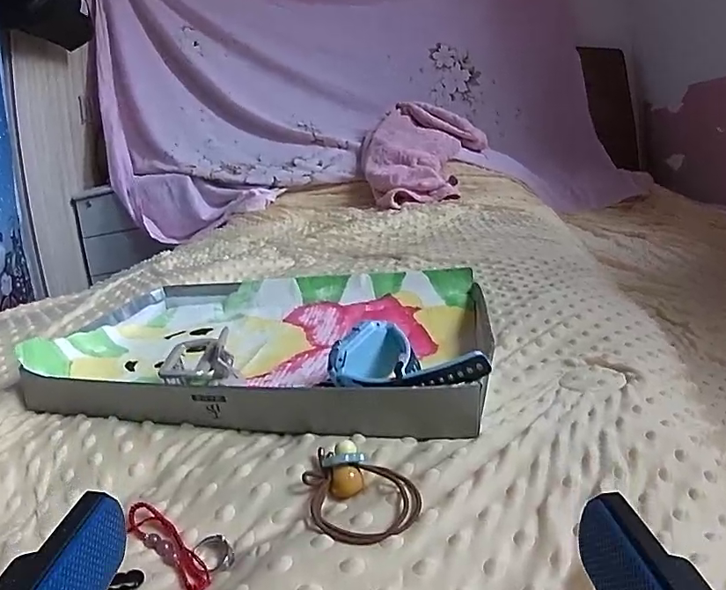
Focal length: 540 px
Calculate the distance from the amber bead at pixel (347, 483) to the blue watch at pixel (370, 357). Give it in inches. No need to be exact. Answer: 4
How far into the scene is the point at (4, 35), counting from the camera in inches? No need to be exact. Answer: 46
The point at (315, 114) and the grey tray at pixel (256, 414): which of them is farther from the lens? Answer: point at (315, 114)
Which is the closer of the two, the amber bead at pixel (347, 483) or the blue watch at pixel (370, 357)? Answer: amber bead
Depth to the point at (142, 254), please. Give it in inches. No need to be exact. Answer: 62
Does the point at (303, 240) or the point at (46, 430) sit farther from the camera? Answer: point at (303, 240)
how far between the point at (142, 254) and the grey tray at pixel (256, 414)
Give it in inches. No need to be exact. Answer: 56
Compute the depth of the point at (698, 84) in camera coordinates. Give it in inches. No need to be exact. Answer: 51
